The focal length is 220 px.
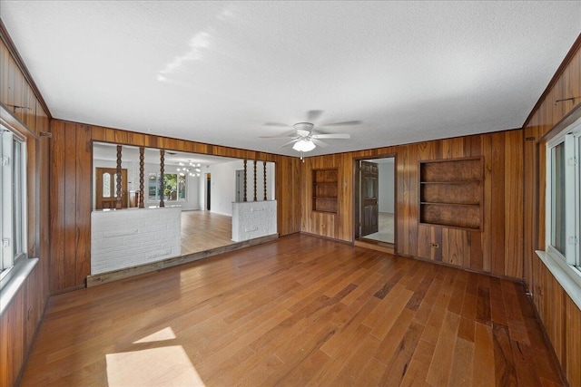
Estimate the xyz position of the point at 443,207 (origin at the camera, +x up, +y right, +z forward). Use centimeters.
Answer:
(-26, 291, 418)

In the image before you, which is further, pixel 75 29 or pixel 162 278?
pixel 162 278

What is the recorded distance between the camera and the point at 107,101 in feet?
7.50

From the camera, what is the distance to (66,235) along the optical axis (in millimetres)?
2914

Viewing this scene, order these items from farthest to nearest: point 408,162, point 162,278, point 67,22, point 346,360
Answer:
1. point 408,162
2. point 162,278
3. point 346,360
4. point 67,22

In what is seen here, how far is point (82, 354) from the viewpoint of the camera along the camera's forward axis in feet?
5.88

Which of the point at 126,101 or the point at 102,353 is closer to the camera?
the point at 102,353

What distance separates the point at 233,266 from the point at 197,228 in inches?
128

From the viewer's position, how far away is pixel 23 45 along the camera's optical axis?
1378 mm

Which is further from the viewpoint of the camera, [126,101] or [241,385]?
[126,101]

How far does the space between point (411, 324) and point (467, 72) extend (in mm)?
2318

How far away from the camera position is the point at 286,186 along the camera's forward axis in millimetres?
6094

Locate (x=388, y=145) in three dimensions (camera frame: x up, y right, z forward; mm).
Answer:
(987, 2002, 4496)

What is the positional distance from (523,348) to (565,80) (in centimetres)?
217

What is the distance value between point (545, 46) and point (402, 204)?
10.9ft

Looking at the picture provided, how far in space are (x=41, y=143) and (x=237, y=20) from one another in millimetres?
2652

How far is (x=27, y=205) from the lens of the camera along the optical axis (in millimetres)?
1935

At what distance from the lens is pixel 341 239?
549 cm

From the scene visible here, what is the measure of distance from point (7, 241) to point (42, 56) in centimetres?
136

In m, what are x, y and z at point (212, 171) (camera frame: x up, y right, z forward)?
(1.01, -3.58, 10.12)

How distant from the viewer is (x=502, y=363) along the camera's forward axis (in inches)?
67.4

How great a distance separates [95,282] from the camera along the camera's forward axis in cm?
308

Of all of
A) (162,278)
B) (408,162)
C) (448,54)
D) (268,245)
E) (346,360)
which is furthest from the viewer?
(268,245)
